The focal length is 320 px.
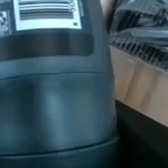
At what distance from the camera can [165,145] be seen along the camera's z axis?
77 millimetres

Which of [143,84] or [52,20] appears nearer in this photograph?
[52,20]

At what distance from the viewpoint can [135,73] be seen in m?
0.118

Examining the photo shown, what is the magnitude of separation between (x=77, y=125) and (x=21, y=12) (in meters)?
0.029

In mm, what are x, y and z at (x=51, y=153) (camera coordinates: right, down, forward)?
(-8, 16, 73)

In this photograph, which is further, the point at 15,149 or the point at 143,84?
the point at 143,84

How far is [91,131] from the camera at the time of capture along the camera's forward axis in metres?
0.078

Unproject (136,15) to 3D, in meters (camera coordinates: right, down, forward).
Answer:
(0.017, -0.023, 0.109)

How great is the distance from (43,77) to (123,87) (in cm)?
5.0

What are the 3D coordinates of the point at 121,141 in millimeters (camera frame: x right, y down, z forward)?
(9, 14, 87)

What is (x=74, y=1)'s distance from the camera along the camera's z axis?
7.9 centimetres

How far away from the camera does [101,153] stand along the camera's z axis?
8.0 cm

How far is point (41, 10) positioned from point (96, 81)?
22 mm

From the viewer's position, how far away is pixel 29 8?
0.241 ft

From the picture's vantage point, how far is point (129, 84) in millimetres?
118

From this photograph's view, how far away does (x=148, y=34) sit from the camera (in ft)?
0.364

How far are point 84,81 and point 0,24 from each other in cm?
2.4

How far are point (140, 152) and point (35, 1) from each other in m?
0.043

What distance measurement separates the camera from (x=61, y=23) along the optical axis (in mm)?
76

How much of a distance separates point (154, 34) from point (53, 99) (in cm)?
5.2
